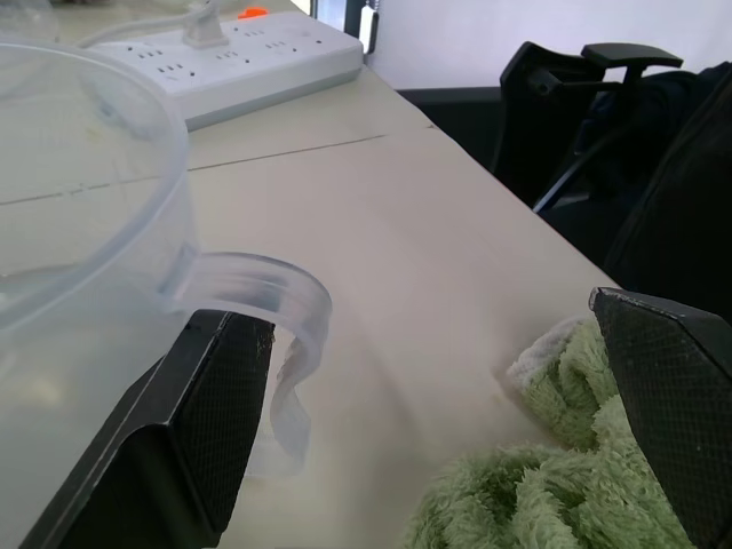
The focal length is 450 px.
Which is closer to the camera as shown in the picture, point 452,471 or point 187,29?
point 452,471

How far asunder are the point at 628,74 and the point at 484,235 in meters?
0.700

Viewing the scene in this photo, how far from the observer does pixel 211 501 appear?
0.065 m

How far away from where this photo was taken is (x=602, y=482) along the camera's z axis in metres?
0.104

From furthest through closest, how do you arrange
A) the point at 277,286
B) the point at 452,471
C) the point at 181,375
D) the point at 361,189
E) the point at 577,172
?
the point at 577,172 → the point at 361,189 → the point at 452,471 → the point at 277,286 → the point at 181,375

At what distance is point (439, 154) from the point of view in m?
0.302

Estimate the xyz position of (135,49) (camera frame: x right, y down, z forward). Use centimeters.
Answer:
(-14.7, -14.6, 29.0)

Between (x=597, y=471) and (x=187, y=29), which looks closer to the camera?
(x=597, y=471)

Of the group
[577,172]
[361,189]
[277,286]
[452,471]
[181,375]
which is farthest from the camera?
[577,172]

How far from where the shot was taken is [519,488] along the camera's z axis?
0.367 ft

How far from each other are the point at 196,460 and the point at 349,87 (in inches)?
13.54

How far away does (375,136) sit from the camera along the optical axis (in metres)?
0.309

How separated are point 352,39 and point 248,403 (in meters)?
0.342

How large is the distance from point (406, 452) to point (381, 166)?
0.597 feet

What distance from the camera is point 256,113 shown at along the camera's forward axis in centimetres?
30.8

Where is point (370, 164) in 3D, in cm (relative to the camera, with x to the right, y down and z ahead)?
(0.6, -6.8, 28.2)

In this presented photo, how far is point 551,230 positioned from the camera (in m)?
0.258

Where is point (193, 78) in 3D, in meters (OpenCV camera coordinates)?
(-0.102, -0.120, 0.274)

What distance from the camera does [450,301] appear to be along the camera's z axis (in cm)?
20.4

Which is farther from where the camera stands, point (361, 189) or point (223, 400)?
point (361, 189)

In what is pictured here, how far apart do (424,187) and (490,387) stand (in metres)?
0.137

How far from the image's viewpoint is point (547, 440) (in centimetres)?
15.6
